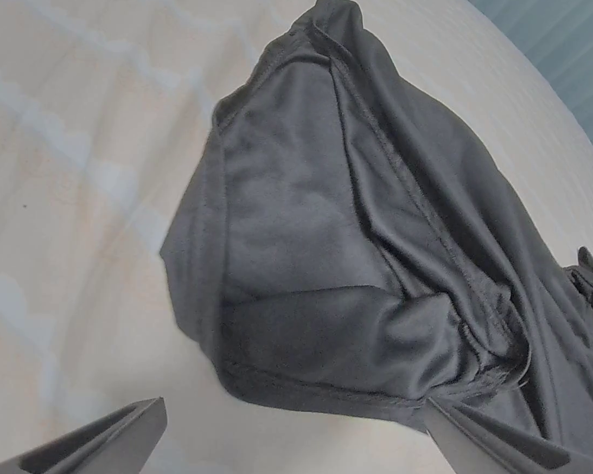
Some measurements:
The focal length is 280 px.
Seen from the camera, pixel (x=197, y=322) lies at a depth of 11.3 cm.
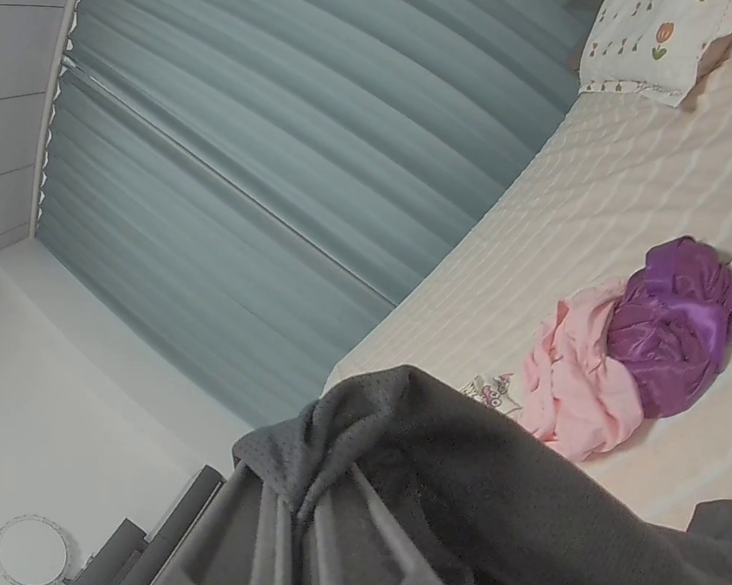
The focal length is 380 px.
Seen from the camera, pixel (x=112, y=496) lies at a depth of 214.9 cm.
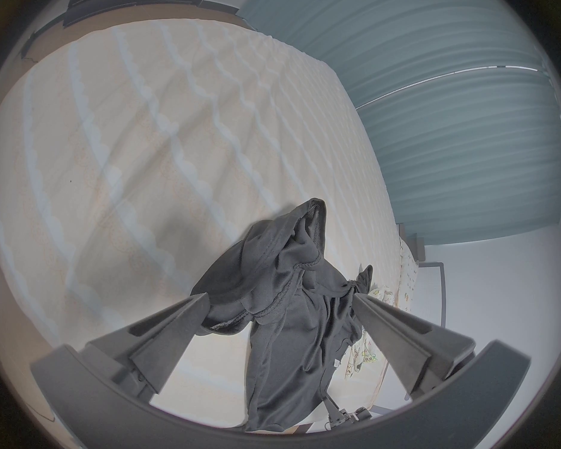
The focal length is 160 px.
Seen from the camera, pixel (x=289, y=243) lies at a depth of 18.3 cm.
